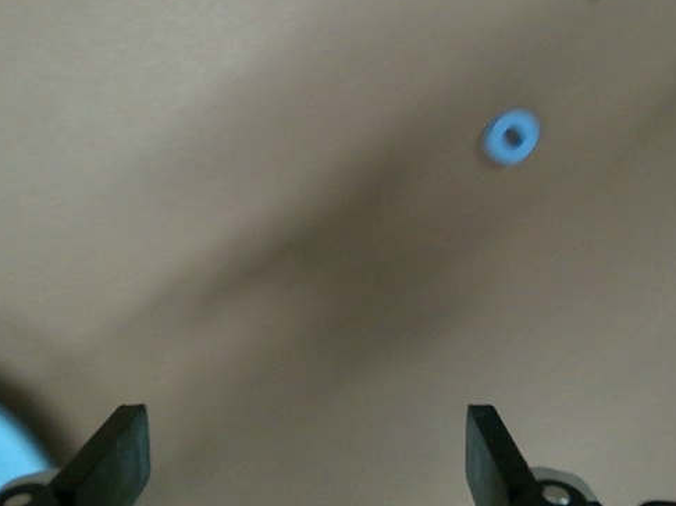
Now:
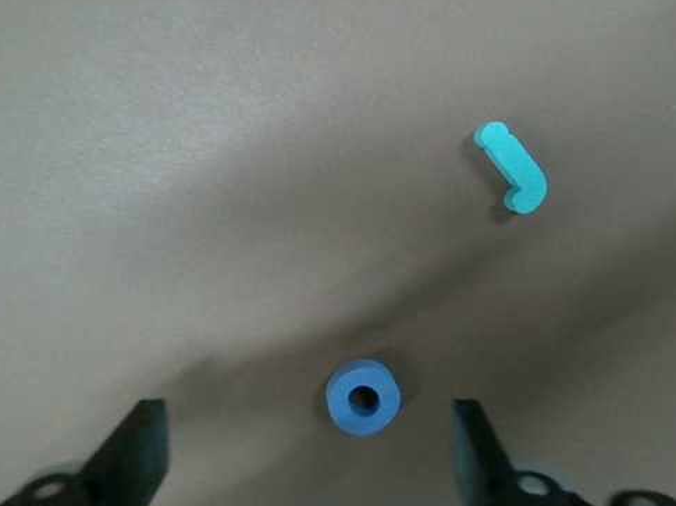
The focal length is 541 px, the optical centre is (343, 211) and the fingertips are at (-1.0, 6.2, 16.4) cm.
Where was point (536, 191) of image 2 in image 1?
out of view
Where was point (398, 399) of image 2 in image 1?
[537, 133]
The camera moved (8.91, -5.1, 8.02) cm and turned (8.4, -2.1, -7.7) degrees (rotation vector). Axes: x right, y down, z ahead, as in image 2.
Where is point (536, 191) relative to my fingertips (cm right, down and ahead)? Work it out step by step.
In image 1: out of view, so can't triangulate
Estimated depth ~ 18.3 cm
Right of the camera = (x - centre x) * depth / focal length = (536 - 343) * 18.3 / 541 = 6.5 cm
Down from the camera = (y - centre y) * depth / focal length = (191 - 211) * 18.3 / 541 = -0.7 cm
Offset = (right, down, depth) - fingertips = (6.5, -0.7, 18.3) - (-1.0, 6.2, 16.4) = (7.5, -6.9, 1.9) cm
Between the fingers? no
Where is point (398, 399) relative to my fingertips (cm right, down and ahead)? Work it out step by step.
In image 1: (537, 133)
Lens distortion: small
Corrected for the turn = (537, 133) rotated by (-8.4, 2.1, 7.7) degrees = (562, 240)
Disparity in x = 562 - 398 = 164 px
Pixels from centre = 562 - 343 = 219 px
Depth = (focal length * move right - pixels from centre * move ahead) / disparity = (541 * 8.91 - 219 * 8.02) / 164 = (4820.31 - 1756.38) / 164 = 3063.93 / 164 = 18.7 cm
Right of the camera = (x - centre x) * depth / focal length = (398 - 343) * 18.7 / 541 = 1.9 cm
Down from the camera = (y - centre y) * depth / focal length = (399 - 211) * 18.7 / 541 = 6.5 cm
Offset = (right, down, depth) - fingertips = (1.9, 6.5, 18.7) - (-1.0, 6.2, 16.4) = (2.9, 0.3, 2.3) cm
Between the fingers? no
